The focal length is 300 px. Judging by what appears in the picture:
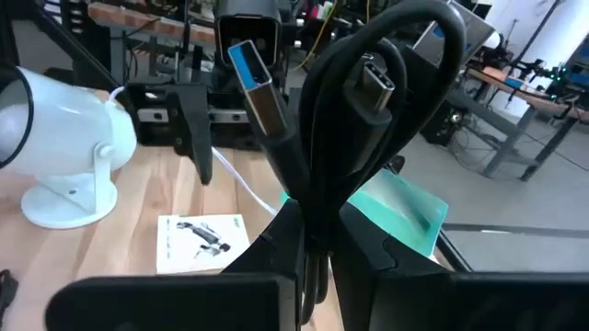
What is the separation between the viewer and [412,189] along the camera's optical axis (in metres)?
0.561

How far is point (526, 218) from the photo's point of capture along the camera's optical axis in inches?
99.73

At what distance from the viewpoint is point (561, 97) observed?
9.245 feet

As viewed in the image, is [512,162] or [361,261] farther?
[512,162]

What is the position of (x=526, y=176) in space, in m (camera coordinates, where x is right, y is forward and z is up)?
(2.536, 3.227, -0.127)

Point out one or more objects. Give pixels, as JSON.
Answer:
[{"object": "looped black USB cable", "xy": [354, 138]}]

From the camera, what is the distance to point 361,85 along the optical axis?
0.075 meters

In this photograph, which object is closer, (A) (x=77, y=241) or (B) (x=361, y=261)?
(B) (x=361, y=261)

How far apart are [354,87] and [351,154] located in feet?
0.057

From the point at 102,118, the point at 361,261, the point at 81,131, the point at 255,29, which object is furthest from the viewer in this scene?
the point at 102,118

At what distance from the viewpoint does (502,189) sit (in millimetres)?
2880

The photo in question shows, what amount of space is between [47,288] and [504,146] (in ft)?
11.749

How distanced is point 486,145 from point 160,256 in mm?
3961

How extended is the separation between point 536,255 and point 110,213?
270.3 centimetres

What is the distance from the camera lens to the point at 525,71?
345.1cm

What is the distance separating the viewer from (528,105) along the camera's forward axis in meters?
2.824

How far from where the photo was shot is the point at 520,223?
2436 millimetres

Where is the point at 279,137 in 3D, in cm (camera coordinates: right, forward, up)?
(-0.4, 7.8, 0.7)
